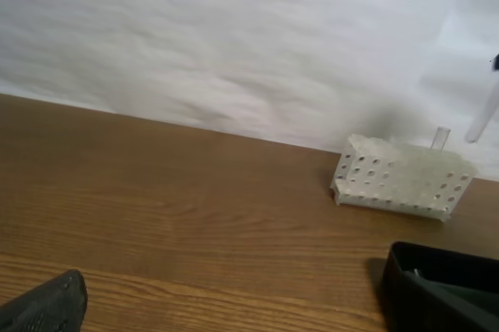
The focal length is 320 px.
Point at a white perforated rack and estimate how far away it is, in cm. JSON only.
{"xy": [403, 178], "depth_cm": 46.0}
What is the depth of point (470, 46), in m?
0.537
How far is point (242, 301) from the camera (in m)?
0.301
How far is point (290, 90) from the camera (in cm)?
59.4
